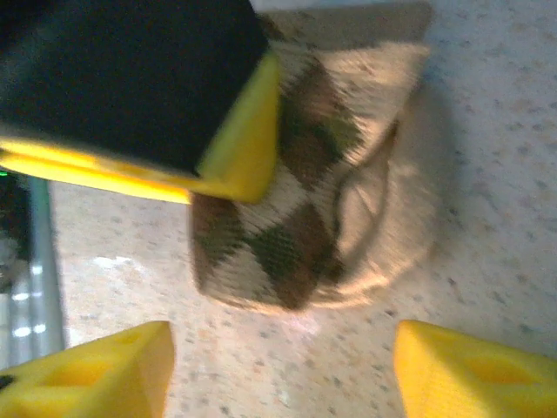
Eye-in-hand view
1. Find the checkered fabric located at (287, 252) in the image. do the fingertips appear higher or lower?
lower
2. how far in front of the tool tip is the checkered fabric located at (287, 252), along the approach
13 mm
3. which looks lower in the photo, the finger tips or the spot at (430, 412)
the spot at (430, 412)
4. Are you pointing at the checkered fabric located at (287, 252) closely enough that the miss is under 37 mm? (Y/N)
Y
